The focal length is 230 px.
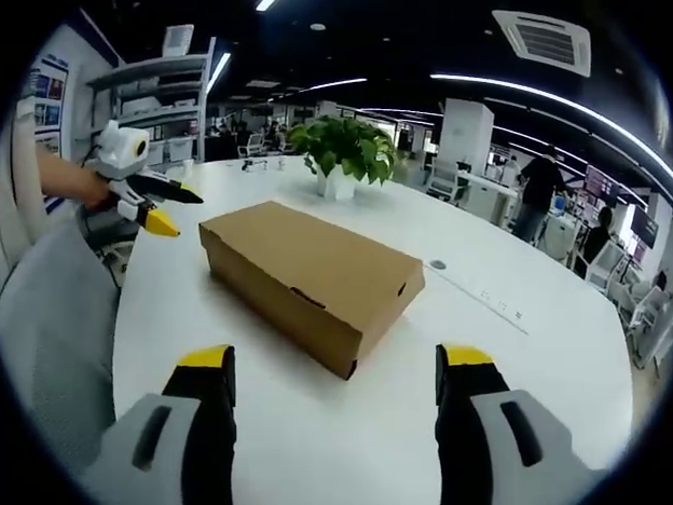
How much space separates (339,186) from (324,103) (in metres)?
6.60

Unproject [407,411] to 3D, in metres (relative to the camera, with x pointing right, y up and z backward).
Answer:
(0.074, -0.166, -0.186)

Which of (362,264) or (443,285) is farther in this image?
(443,285)

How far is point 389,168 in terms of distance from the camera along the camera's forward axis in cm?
73.1

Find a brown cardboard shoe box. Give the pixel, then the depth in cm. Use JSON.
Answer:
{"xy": [312, 272], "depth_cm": 23.5}

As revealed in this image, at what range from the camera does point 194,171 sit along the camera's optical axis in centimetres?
113.2

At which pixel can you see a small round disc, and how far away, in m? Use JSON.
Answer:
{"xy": [438, 264], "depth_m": 0.457}

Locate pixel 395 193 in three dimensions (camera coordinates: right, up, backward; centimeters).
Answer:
(26.2, 26.2, -96.7)

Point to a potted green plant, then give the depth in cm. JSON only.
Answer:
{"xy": [344, 150], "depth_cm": 64.7}

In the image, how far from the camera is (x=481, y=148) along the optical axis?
13.833ft

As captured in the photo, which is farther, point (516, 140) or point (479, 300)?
point (516, 140)

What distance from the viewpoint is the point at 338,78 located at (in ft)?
14.84

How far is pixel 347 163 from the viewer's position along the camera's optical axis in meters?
0.64

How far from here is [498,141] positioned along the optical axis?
4.60m

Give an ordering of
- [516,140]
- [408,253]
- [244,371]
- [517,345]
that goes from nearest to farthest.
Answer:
[244,371], [517,345], [408,253], [516,140]

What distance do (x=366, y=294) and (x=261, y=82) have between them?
688.4 cm

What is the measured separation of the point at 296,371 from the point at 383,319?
112 millimetres

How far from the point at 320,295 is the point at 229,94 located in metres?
7.42

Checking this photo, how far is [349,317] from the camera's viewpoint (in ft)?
0.60

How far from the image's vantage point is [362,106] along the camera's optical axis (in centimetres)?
557.9

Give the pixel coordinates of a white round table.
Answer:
(549,360)
